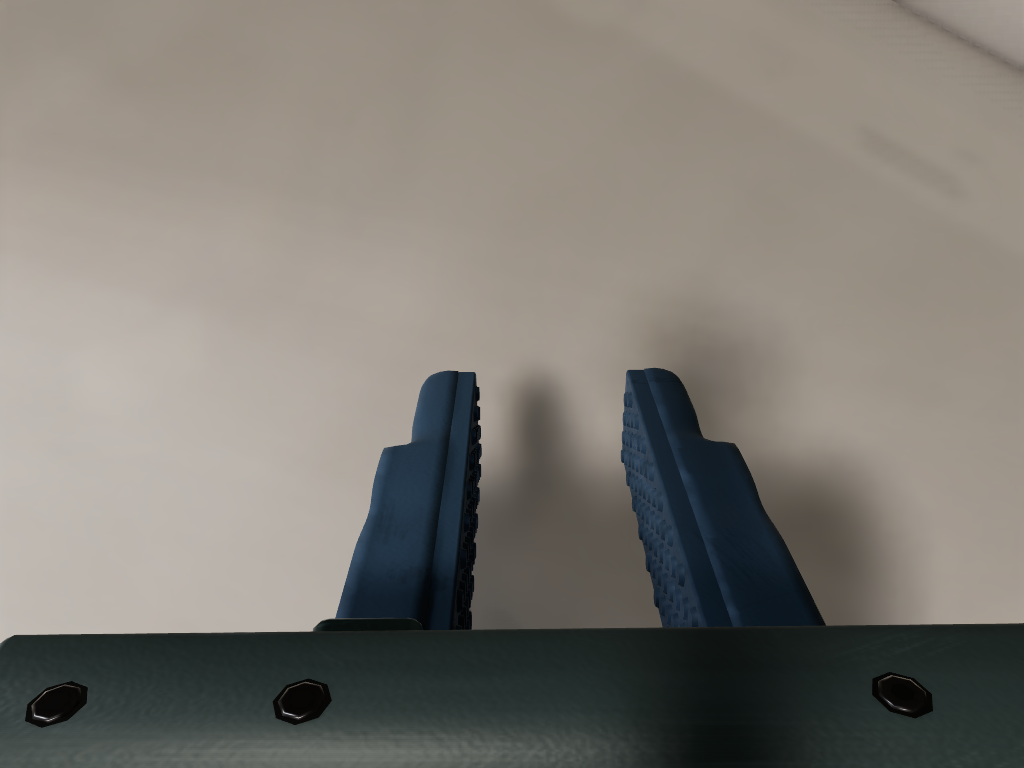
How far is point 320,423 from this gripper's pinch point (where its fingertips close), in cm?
9.8

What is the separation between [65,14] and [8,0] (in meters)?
0.020

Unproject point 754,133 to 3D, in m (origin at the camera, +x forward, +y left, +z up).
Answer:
(0.338, -0.101, 0.104)

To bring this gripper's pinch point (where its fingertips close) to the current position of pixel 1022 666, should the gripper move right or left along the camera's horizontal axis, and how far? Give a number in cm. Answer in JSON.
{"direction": "right", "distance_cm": 3.7}

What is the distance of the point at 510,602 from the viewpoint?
223mm

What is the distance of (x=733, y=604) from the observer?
0.097 metres

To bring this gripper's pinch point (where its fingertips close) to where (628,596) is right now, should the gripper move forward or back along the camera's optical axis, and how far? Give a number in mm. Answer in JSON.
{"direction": "forward", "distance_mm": 66}

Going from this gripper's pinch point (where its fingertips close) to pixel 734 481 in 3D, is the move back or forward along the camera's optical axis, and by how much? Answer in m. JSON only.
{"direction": "back", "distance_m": 0.043}

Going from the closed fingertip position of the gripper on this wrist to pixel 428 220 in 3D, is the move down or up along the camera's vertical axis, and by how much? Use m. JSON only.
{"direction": "up", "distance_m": 0.063}

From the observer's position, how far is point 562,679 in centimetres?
7.0

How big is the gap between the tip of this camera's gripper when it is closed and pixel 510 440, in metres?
0.085

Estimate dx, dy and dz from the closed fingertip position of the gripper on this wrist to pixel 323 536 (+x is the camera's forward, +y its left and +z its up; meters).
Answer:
(0.059, 0.059, -0.036)

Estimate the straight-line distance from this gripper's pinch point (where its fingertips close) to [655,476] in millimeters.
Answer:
41

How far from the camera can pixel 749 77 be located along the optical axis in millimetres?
356

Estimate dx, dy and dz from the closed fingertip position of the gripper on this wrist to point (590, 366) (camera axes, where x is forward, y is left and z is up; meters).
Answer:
(0.102, -0.018, 0.012)

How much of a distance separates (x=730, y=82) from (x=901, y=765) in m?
0.336

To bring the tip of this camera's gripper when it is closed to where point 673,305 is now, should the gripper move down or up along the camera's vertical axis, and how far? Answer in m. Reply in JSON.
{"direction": "up", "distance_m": 0.034}

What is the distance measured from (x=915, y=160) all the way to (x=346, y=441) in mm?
272

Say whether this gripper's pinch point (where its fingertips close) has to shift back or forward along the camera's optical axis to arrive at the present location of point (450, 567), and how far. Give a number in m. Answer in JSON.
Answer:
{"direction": "back", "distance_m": 0.059}

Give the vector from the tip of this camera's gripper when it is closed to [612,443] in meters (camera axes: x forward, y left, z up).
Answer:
(0.090, -0.023, -0.012)
